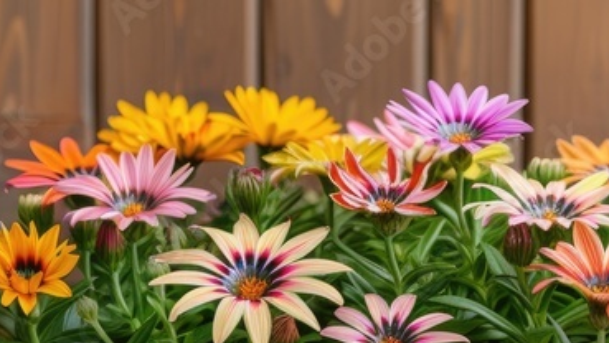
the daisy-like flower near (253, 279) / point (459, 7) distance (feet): 1.1
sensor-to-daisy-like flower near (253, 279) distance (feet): 3.2
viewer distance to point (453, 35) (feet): 4.1
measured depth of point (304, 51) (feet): 4.1
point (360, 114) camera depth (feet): 4.1
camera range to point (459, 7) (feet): 4.1
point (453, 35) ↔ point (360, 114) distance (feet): 0.2
